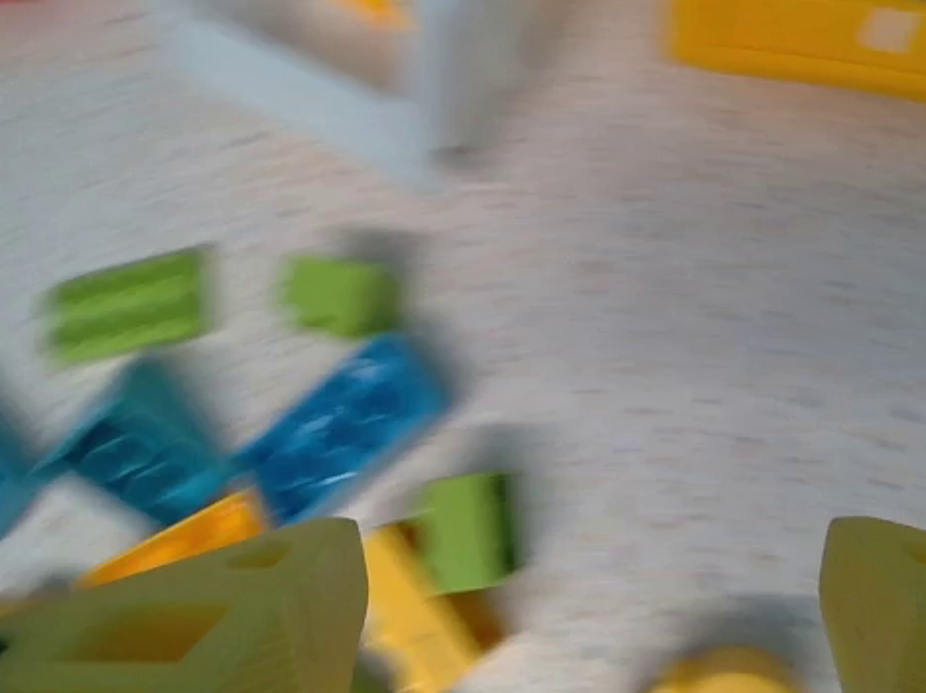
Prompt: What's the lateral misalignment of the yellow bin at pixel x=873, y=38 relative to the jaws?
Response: right: 0.082 metres

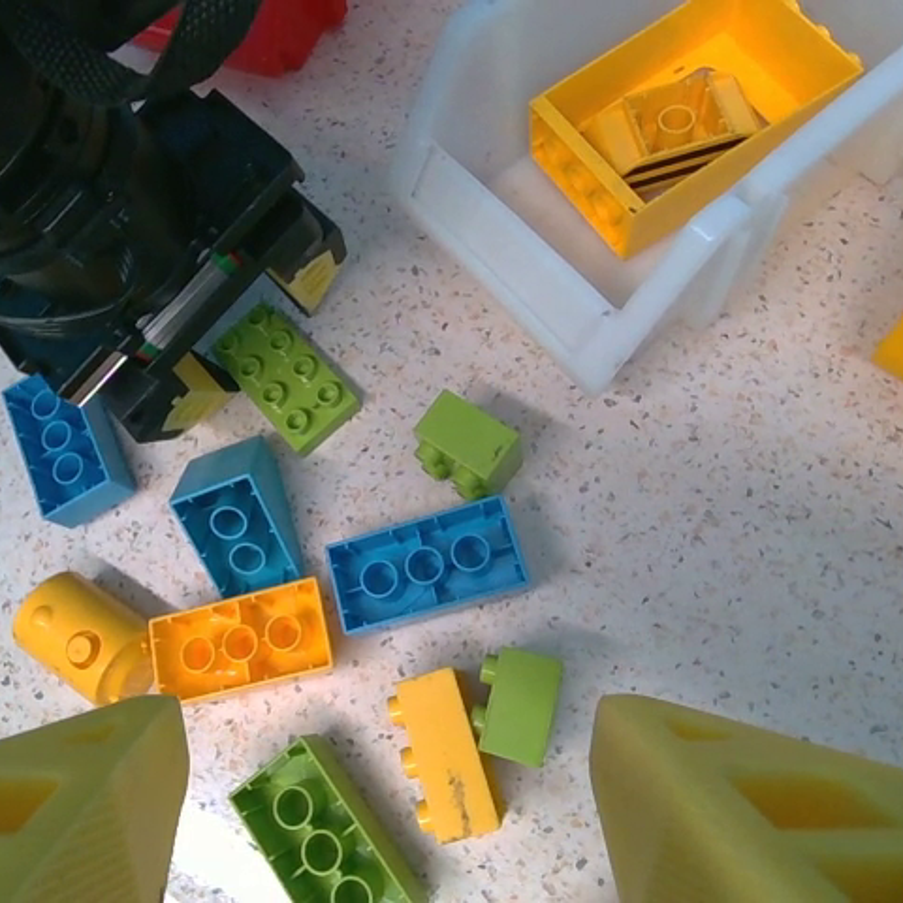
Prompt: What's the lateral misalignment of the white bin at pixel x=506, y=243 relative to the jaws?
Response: right: 0.043 metres

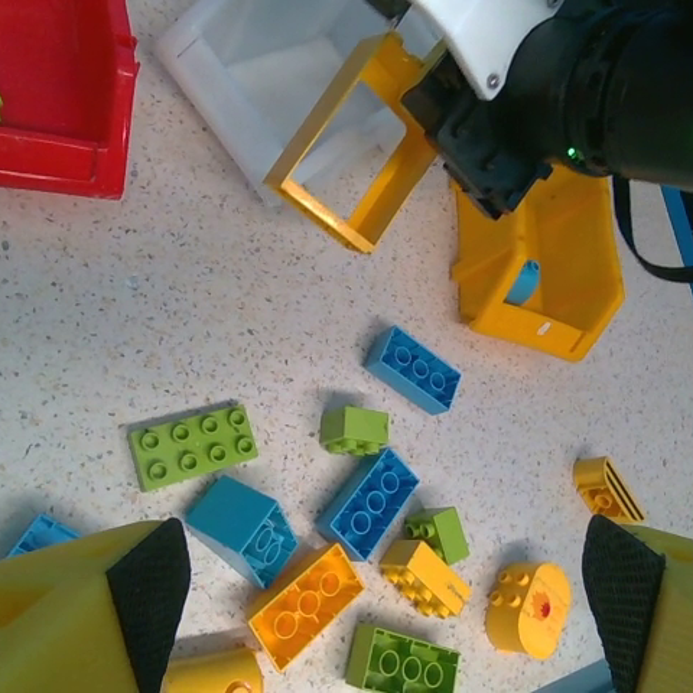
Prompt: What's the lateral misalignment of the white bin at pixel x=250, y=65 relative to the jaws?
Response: left: 0.104 metres

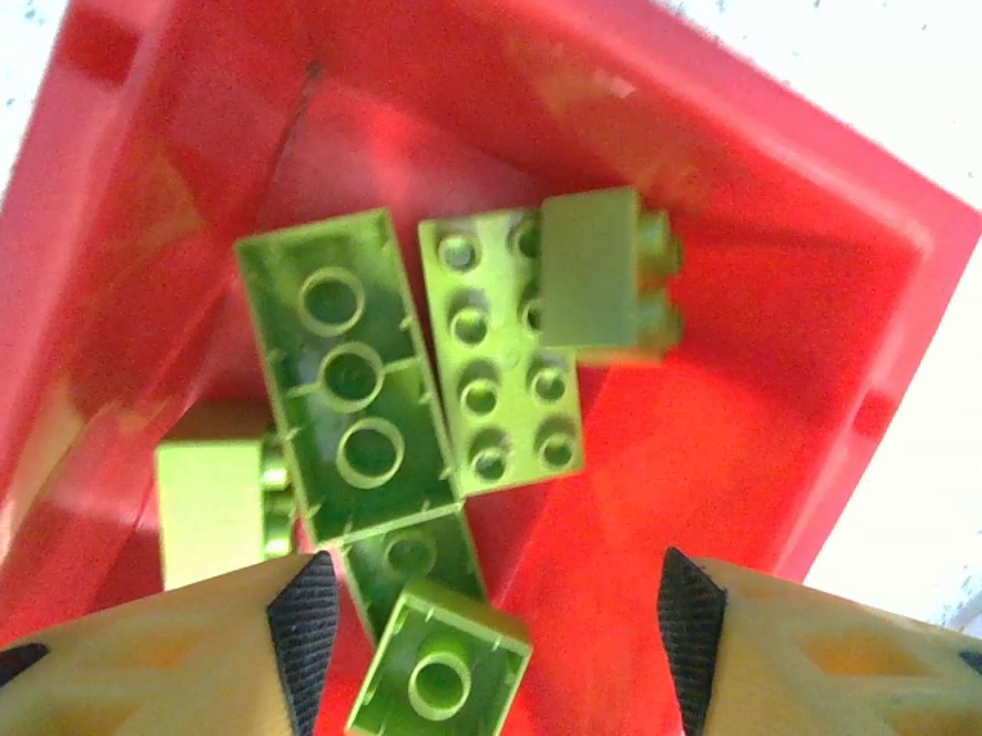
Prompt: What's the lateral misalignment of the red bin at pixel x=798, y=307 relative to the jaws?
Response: right: 0.054 metres

